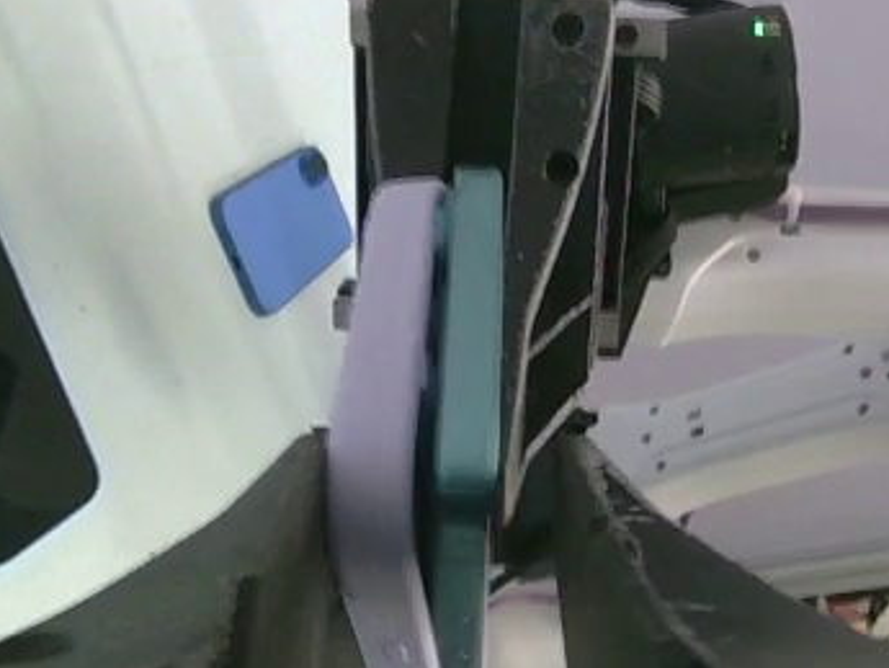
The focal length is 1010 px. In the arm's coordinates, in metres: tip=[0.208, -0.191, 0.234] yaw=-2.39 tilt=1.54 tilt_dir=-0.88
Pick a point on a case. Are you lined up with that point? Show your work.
Case: at (392, 481)
Where the gripper would land if lowered straight down: left of the image
Gap right in the image ≈ -0.015 m, after correcting for the viewing angle (in raw pixels, the point is right of the landing spot)
Gap up in the image ≈ -0.012 m
Image right, in the arm's axes = (cos(yaw), sin(yaw)) = (cos(-2.39), sin(-2.39)) = (-0.731, -0.683)
Image up, in the arm's axes = (-sin(yaw), cos(yaw)) = (0.683, -0.731)
Move = gap right × image right + gap up × image up = -0.015 × (-0.731, -0.683) + (-0.012) × (0.683, -0.731) = (0.003, 0.019) m
Target = tip + move = (0.208, -0.191) + (0.003, 0.019) = (0.211, -0.172) m
Length of the move = √(0.003² + 0.019²) = 0.019 m
Lined up (within 0.02 m)? 0.019 < 0.02, so yes
